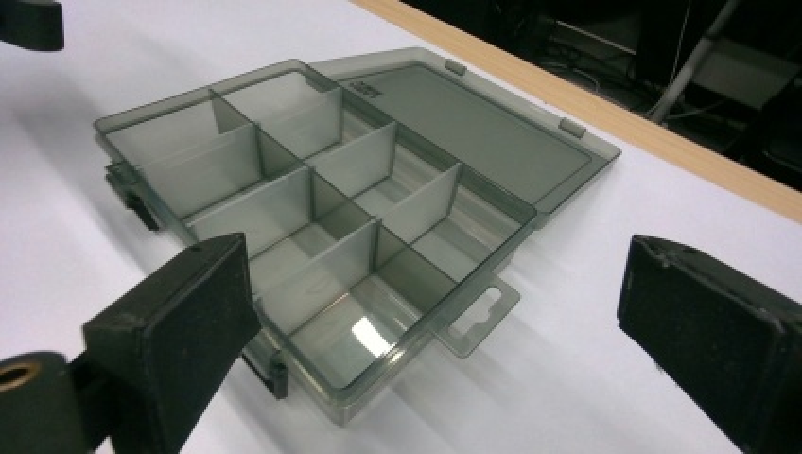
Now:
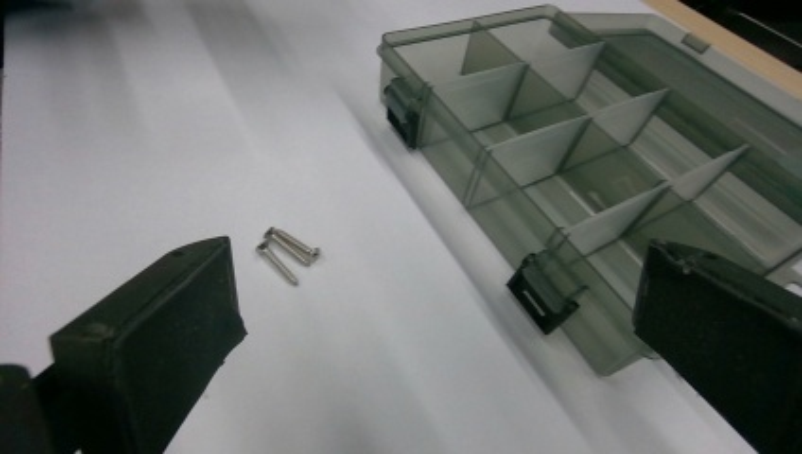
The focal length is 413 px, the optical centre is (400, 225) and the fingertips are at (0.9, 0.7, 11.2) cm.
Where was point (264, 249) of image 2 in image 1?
out of view
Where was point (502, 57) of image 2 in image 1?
[237, 120]
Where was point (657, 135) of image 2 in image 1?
[412, 162]
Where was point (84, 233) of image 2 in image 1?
out of view
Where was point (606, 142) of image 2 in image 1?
[329, 188]
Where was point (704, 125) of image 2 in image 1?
[429, 150]
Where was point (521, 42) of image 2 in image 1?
[259, 101]
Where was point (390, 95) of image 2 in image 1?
[110, 183]
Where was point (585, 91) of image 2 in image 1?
[346, 132]
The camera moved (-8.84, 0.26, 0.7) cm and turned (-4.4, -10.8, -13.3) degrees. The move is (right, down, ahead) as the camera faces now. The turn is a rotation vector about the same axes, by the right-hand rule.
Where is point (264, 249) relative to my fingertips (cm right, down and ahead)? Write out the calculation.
In image 1: out of view, so can't triangulate
Estimated depth ≈ 18.2 cm
Right of the camera = (x - centre x) · depth / focal length = (264 - 400) · 18.2 / 413 = -6.0 cm
Down from the camera = (y - centre y) · depth / focal length = (249 - 225) · 18.2 / 413 = 1.1 cm
Offset = (right, down, depth) - fingertips = (-6.0, 1.1, 18.2) - (0.9, 0.7, 11.2) = (-6.9, 0.4, 7.0) cm
Between the fingers? no
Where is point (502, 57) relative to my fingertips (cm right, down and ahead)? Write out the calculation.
In image 1: (237, 120)
Lens distortion: small
Without the rotation = (237, 120) rotated by (4.4, 10.8, 13.3) degrees = (349, 66)
Parallax in x = 349 - 502 = -153 px
Pixels from centre = 349 - 400 = -51 px
Depth = (focal length · move right - pixels from centre · move ahead) / parallax = (413 · (-8.84) - (-51) · 0.7) / (-153) = (-3650.92 - (-35.7)) / (-153) = -3615.22 / (-153) = 23.6 cm
Right of the camera = (x - centre x) · depth / focal length = (502 - 400) · 23.6 / 413 = 5.8 cm
Down from the camera = (y - centre y) · depth / focal length = (57 - 225) · 23.6 / 413 = -9.6 cm
Offset = (right, down, depth) - fingertips = (5.8, -9.6, 23.6) - (0.9, 0.7, 11.2) = (4.9, -10.3, 12.4) cm
Between the fingers? no
